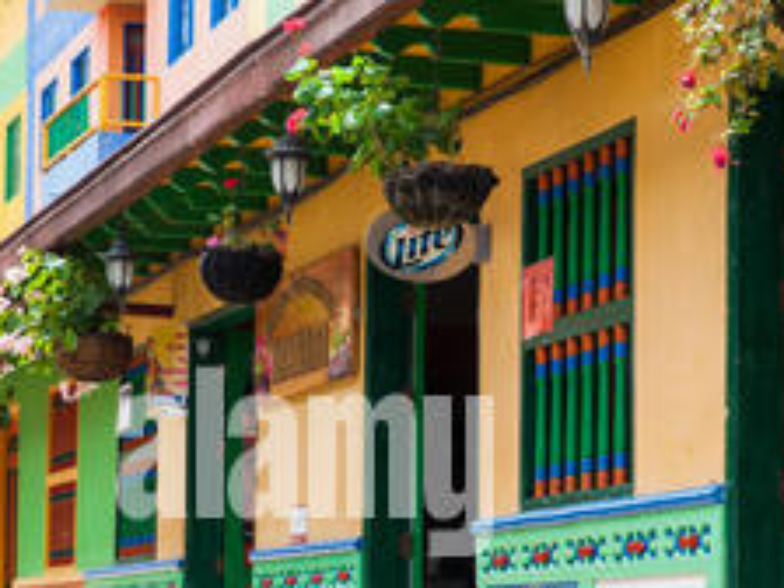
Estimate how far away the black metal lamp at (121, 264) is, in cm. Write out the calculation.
Edge pixels: (116, 237), (124, 298)
True span ≈ 38.6 cm
Span in the image = √((124 − 116)² + (298 − 237)²) = 62 px
Focal length ≈ 2390 px
Depth = focal length × true span ÷ span in the image = 2390 × 38.6 ÷ 62 = 1488.0 cm
